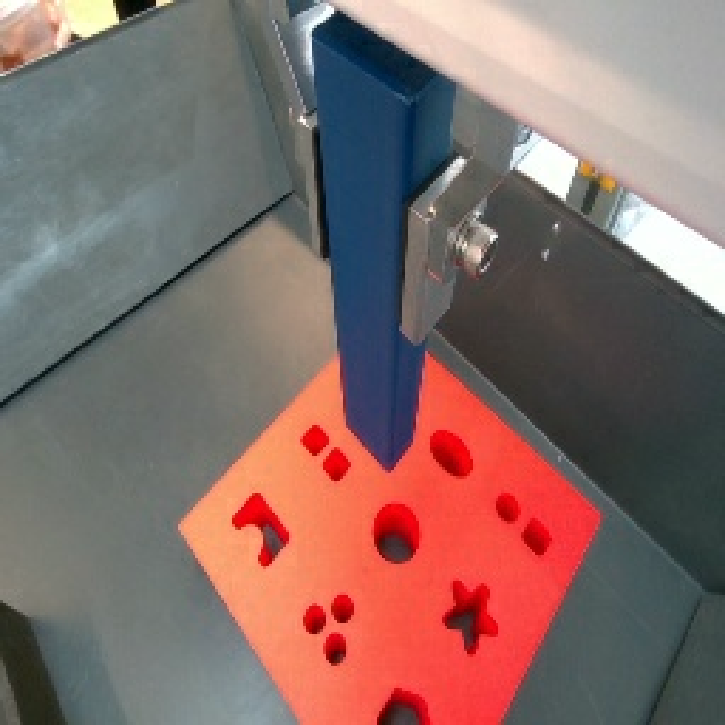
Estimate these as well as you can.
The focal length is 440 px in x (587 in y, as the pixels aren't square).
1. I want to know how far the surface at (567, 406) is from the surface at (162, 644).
I get 36.8 centimetres.
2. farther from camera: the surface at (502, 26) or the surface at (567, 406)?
The surface at (567, 406) sits farther back.
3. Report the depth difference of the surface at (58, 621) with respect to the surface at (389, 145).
The surface at (58, 621) sits 23.8 centimetres further back.
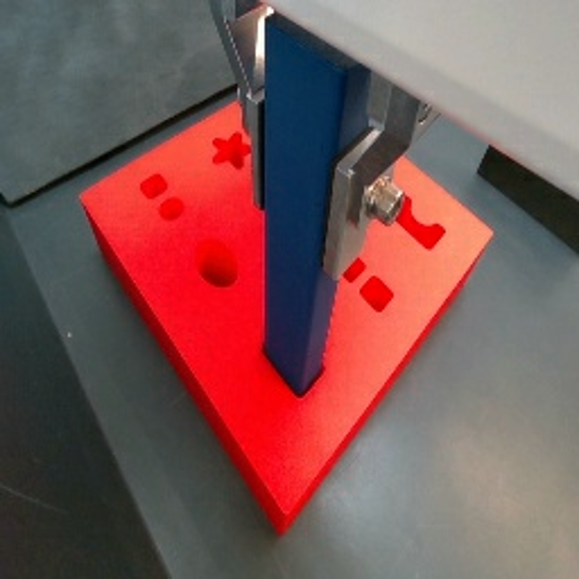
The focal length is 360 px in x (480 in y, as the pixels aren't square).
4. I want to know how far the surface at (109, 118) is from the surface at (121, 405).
I get 22.7 centimetres.
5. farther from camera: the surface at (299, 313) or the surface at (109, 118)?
The surface at (109, 118) sits farther back.
